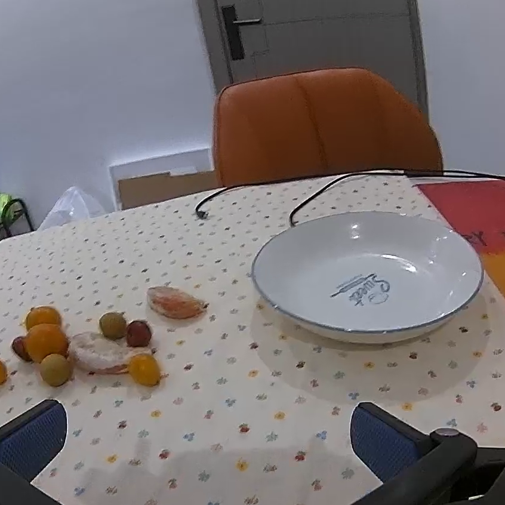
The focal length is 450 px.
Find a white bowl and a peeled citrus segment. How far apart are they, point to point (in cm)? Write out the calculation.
White bowl: at (370, 276), depth ≈ 39.4 cm
Peeled citrus segment: at (168, 300), depth ≈ 40.7 cm
Offset in the image plane ≈ 18.8 cm
Depth offset = 40.7 - 39.4 = 1.3 cm
Distance = sqrt(offset in the image plane^2 + depth offset^2) = sqrt(18.8^2 + 1.3^2) = 18.8 cm
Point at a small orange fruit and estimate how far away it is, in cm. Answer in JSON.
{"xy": [45, 338], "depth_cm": 36.7}
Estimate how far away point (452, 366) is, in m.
0.28
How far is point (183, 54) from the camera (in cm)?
156.2
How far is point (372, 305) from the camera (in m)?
0.36
